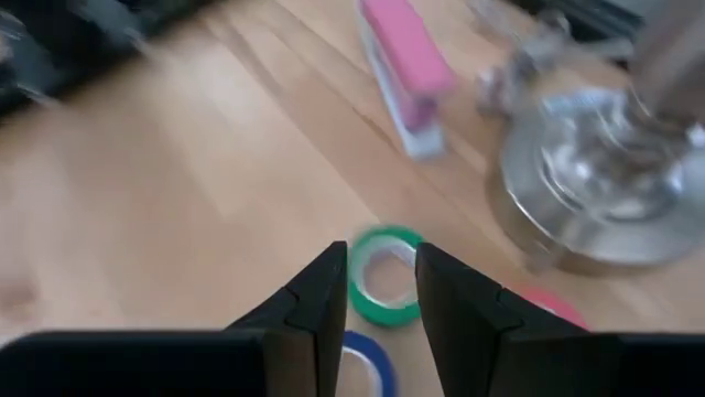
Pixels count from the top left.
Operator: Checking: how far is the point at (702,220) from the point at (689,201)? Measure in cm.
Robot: about 1.2 cm
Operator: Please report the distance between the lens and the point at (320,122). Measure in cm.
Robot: about 30.8 cm
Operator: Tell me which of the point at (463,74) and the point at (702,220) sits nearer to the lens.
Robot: the point at (702,220)
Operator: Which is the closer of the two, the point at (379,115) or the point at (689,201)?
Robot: the point at (689,201)
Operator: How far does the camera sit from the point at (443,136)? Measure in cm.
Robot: about 28.4 cm
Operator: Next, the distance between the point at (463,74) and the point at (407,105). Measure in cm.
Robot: about 9.2 cm
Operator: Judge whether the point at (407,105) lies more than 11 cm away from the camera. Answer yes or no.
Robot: yes
